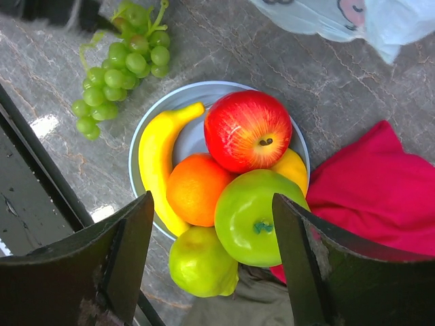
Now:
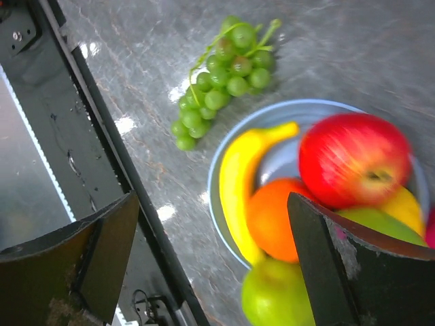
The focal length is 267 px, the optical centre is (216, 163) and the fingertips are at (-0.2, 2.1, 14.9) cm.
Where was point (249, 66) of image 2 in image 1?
[145, 43]
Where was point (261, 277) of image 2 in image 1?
[184, 244]
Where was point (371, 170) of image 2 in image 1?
[259, 137]
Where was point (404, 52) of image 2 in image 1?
[282, 38]
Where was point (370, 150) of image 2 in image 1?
[256, 120]
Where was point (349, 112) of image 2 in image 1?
[244, 91]
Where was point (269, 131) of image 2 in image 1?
[179, 112]
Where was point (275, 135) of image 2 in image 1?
[184, 116]
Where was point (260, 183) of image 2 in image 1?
[177, 161]
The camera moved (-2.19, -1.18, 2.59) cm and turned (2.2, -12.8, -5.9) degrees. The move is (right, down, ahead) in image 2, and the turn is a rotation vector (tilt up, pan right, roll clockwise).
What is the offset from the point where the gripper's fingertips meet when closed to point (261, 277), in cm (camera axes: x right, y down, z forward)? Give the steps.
In image 1: (184, 244)
Lens distortion: small
Corrected for the turn = (184, 244) rotated by (-2.2, 12.8, 5.9) degrees = (235, 254)
Disparity in x = 235 - 261 = -26 px
Pixels from centre = 235 - 216 = 19 px
Depth = (focal length × move right - pixels from centre × move ahead) / disparity = (267 × (-2.19) - 19 × 2.59) / (-26) = (-584.73 - 49.21) / (-26) = -633.94 / (-26) = 24.4 cm
Right of the camera = (x - centre x) × depth / focal length = (261 - 216) × 24.4 / 267 = 4.1 cm
Down from the camera = (y - centre y) × depth / focal length = (277 - 163) × 24.4 / 267 = 10.4 cm
Offset = (right, down, depth) - fingertips = (4.1, 10.4, 24.4) - (-0.2, 2.1, 14.9) = (4.3, 8.3, 9.5) cm
Between the fingers? no
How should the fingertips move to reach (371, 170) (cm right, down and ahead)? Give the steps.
In image 1: (259, 137)
Lens distortion: small
Corrected for the turn = (259, 137) rotated by (-2.2, 12.8, 5.9) degrees = (325, 154)
Disparity in x = 325 - 371 = -46 px
Pixels from centre = 325 - 216 = 109 px
Depth = (focal length × move right - pixels from centre × move ahead) / disparity = (267 × (-2.19) - 109 × 2.59) / (-46) = (-584.73 - 282.31) / (-46) = -867.04 / (-46) = 18.8 cm
Right of the camera ≈ 11.1 cm
Down from the camera ≈ 0.5 cm
Offset = (right, down, depth) - fingertips = (11.1, 0.5, 18.8) - (-0.2, 2.1, 14.9) = (11.3, -1.6, 3.9) cm
Between the fingers? no
